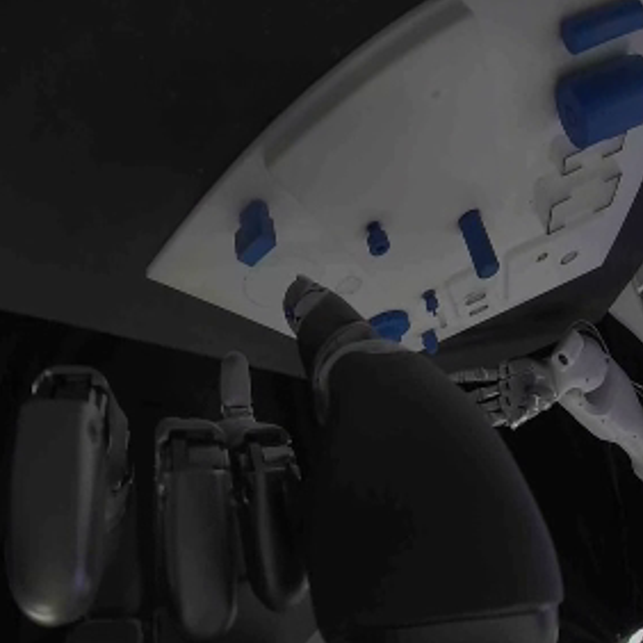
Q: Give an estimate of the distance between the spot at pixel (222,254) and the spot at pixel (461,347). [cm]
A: It comes to 45.8 cm.
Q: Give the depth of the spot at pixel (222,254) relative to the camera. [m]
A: Close to 0.203 m.
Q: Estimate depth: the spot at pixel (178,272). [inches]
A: Depth: 8.0 in.
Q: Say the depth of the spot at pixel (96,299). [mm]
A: 203 mm, roughly.
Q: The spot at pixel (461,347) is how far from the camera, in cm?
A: Maybe 52.2 cm.
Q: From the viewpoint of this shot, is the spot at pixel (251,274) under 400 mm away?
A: yes
